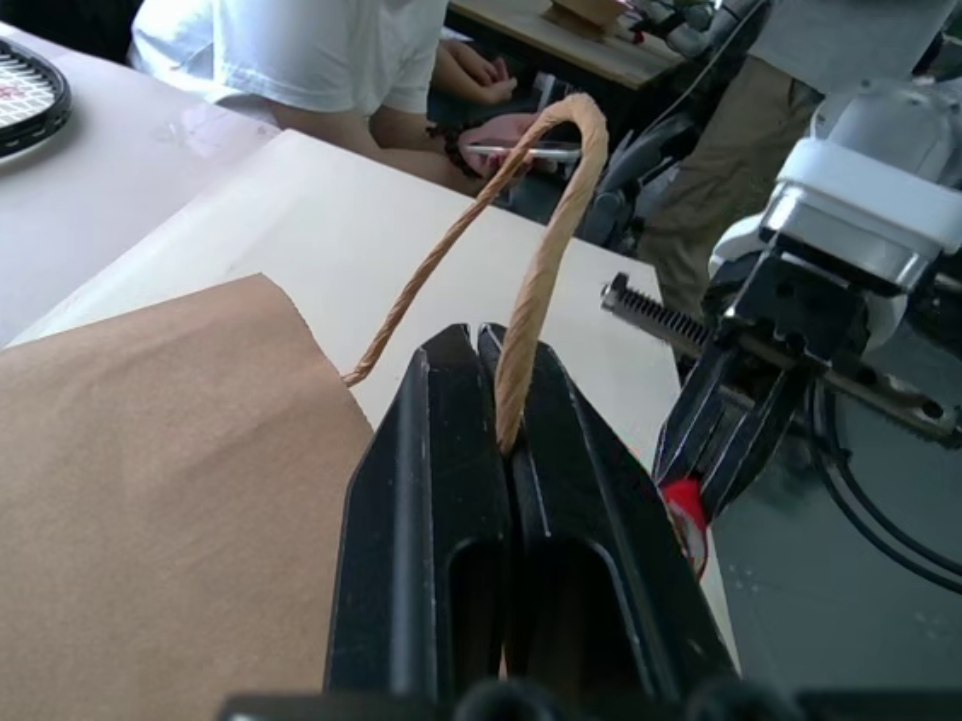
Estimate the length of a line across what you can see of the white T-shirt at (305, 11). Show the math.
Physical size: about 41.3 cm
Endpoints: (139, 11), (444, 11)
Size in pixels = 444 - 139 = 305 px
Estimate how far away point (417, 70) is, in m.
1.00
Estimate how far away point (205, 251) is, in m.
0.44
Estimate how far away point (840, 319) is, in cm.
20.1
